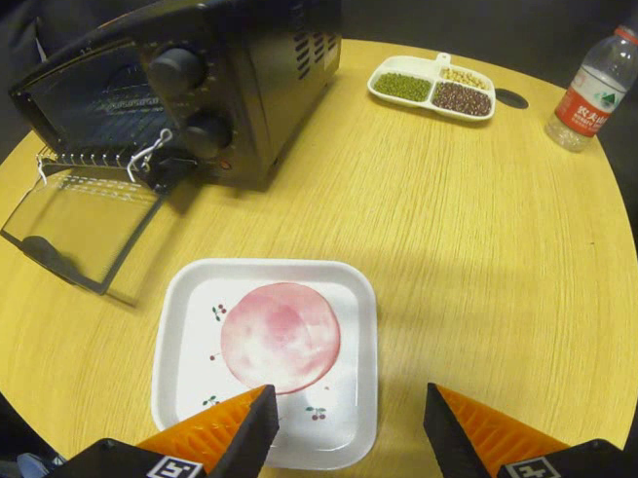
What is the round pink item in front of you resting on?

A white square tray

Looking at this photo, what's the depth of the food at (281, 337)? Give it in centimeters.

Around 19.0 cm

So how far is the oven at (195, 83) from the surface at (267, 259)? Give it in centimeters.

Around 15.1 cm

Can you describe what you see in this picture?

A wooden-looking table holds a black toaster oven with its door open, a white tray with a round pink item, a divided dish of beans and grains, and a plastic bottle, with your two orange-ribbed gripper fingers at the bottom edge.

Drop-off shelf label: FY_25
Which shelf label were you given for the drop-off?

FY_25

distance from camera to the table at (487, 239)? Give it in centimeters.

Around 22.5 cm

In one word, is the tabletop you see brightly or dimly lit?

Brightly

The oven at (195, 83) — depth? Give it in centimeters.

Around 16.9 cm

